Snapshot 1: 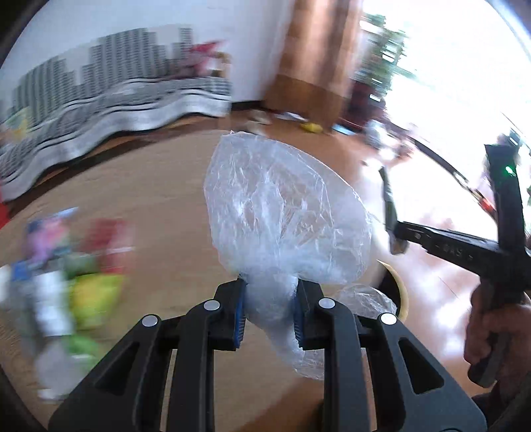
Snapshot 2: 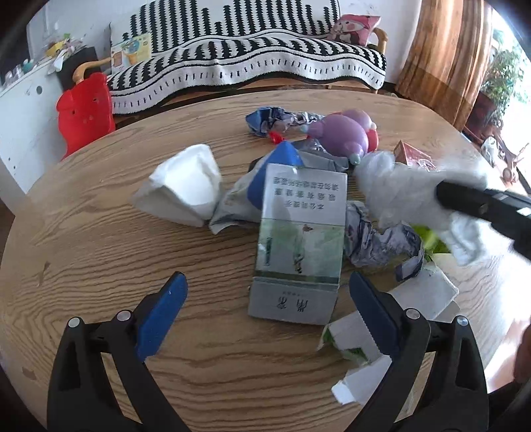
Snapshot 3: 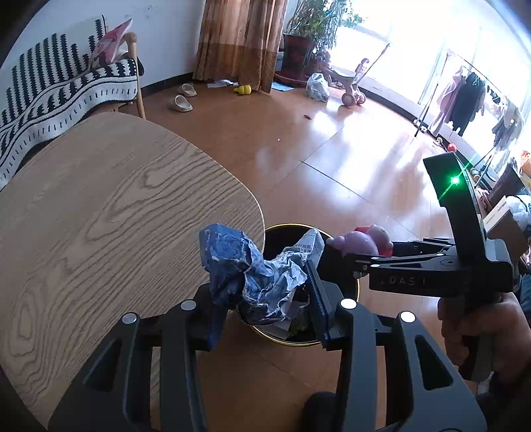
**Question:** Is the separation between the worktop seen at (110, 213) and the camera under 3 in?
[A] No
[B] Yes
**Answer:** A

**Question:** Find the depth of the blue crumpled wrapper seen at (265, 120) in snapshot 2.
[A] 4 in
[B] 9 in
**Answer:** B

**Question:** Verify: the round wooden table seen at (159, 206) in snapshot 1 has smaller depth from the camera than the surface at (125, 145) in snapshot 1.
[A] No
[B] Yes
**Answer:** B

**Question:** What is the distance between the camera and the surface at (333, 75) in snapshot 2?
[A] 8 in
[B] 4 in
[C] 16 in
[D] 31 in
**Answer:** D

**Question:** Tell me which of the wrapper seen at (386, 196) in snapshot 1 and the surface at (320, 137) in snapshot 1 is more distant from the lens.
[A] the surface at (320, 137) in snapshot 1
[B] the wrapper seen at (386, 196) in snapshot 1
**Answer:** A

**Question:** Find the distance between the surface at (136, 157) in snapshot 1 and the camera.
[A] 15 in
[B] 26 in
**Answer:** A

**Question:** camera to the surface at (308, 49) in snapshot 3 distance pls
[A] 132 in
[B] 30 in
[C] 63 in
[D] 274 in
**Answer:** C

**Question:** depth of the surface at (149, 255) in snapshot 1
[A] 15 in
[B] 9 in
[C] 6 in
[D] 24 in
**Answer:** B

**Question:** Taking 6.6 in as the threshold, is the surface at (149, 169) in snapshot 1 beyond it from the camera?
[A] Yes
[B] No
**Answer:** A

